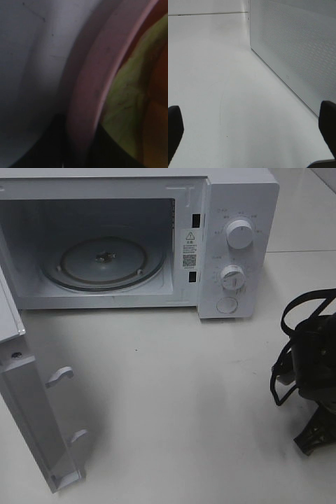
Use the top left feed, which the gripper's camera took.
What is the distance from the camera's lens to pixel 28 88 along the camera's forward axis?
10.9 centimetres

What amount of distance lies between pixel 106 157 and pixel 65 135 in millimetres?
28

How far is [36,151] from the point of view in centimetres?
7.8

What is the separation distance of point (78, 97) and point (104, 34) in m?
0.029

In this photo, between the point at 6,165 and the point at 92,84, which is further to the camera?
the point at 6,165

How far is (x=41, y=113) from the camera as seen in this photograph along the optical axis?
0.118 m

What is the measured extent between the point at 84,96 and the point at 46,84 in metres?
0.037

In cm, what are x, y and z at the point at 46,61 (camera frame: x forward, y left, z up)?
(11.1, 2.0, 1.2)

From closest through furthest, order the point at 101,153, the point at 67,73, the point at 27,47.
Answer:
the point at 101,153 → the point at 27,47 → the point at 67,73

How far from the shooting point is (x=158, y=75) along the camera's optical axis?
0.102 metres

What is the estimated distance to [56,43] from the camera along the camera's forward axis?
0.111 metres

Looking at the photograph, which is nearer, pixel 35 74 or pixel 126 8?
pixel 126 8

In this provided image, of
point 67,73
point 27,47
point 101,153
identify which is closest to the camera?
point 101,153

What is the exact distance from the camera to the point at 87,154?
92mm

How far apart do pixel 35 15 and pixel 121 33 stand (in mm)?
44

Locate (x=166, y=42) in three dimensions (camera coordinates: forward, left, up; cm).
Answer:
(10.5, -4.1, 2.1)

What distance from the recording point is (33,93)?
0.112 meters

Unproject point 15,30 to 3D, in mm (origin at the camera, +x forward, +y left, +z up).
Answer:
(95, 32, 25)

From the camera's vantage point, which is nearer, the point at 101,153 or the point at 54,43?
the point at 101,153

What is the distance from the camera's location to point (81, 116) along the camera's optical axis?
0.287ft

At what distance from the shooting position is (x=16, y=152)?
0.383ft

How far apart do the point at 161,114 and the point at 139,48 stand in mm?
34
